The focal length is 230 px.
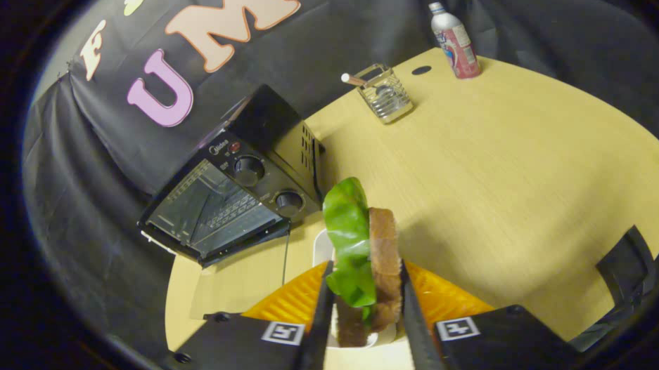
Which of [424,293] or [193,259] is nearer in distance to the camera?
[424,293]

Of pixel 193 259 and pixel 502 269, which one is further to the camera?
pixel 193 259

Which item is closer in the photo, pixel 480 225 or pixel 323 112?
pixel 480 225

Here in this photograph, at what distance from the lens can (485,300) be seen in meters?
0.13

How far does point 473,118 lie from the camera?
0.28 meters

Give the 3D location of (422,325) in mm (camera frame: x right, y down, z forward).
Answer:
(33, 64, 68)

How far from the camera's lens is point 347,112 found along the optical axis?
1.854 feet

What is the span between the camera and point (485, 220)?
17.6cm

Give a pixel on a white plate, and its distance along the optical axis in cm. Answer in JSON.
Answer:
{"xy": [321, 247], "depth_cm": 23.6}

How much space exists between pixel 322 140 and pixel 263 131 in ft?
0.85

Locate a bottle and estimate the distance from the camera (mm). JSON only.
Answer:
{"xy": [455, 42], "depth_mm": 288}

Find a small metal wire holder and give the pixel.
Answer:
[385,93]

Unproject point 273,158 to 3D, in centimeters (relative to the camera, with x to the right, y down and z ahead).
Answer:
(-6.7, -3.6, 26.8)

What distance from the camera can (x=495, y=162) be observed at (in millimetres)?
211

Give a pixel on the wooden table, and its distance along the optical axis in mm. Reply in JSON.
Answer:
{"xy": [501, 167], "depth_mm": 201}

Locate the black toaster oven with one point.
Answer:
(237, 188)

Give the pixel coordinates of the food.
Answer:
[370, 262]

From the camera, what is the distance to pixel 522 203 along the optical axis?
15.8 cm

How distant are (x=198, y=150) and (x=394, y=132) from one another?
12.10 inches

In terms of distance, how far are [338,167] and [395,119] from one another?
150mm

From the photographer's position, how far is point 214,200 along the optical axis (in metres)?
0.53

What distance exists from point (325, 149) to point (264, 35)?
0.47 m

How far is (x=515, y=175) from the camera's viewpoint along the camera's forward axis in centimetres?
18.1
